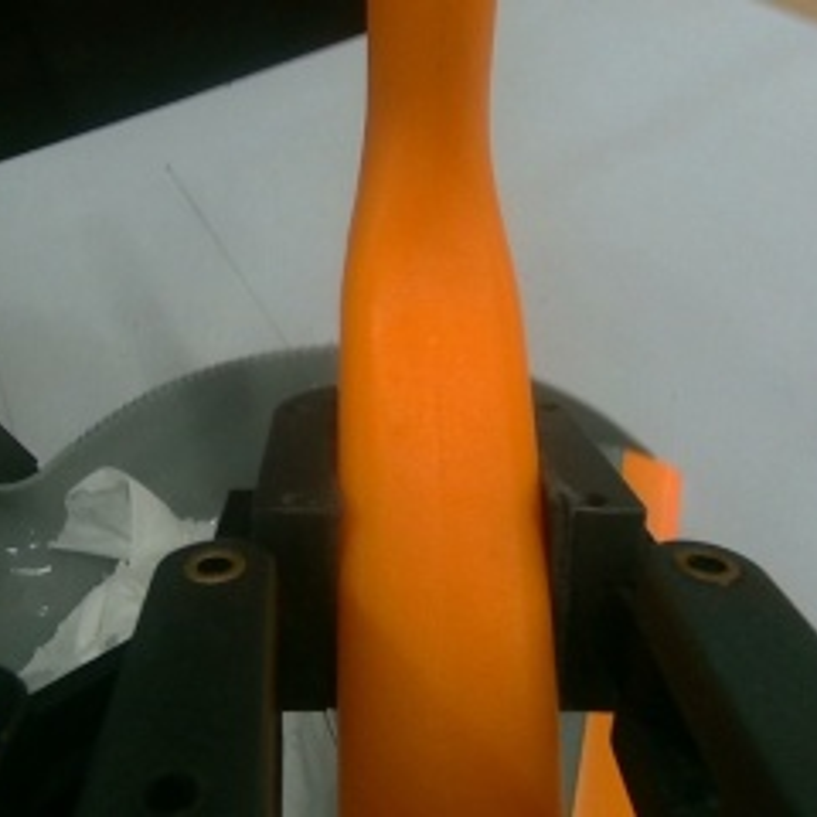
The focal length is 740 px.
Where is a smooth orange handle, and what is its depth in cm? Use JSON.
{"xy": [447, 668], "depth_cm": 7.2}
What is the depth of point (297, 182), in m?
0.311
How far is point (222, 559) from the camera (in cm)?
7.3
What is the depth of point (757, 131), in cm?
29.8
